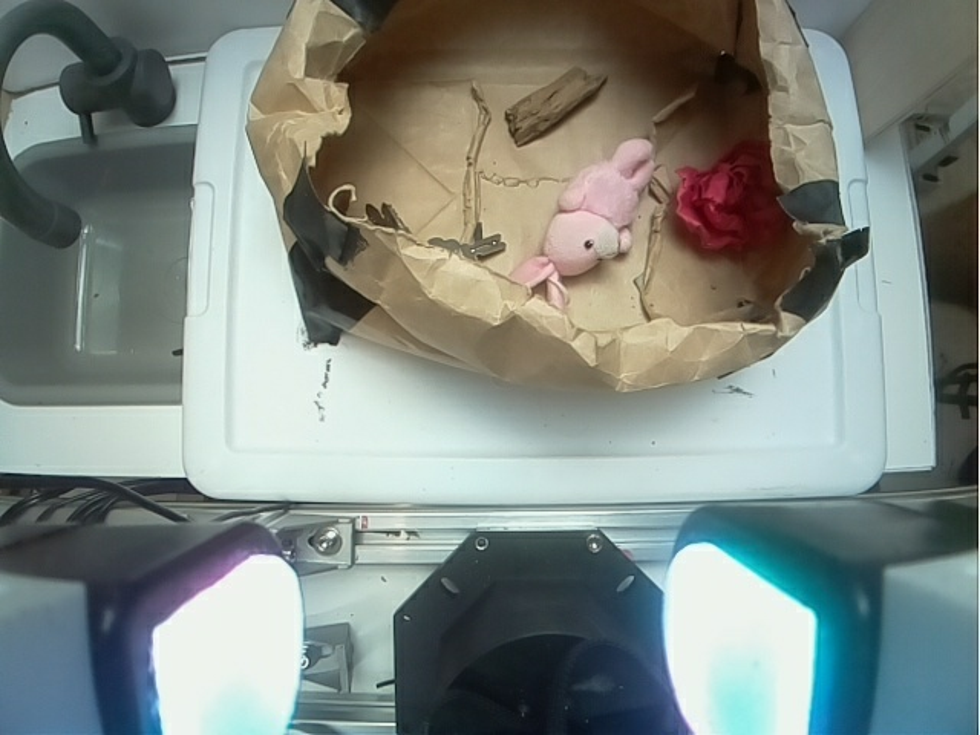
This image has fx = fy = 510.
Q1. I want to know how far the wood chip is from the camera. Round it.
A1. approx. 11 inches

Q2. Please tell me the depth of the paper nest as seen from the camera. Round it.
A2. approx. 7 inches

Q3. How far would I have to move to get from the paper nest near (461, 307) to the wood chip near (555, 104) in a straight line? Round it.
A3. approx. 7 inches

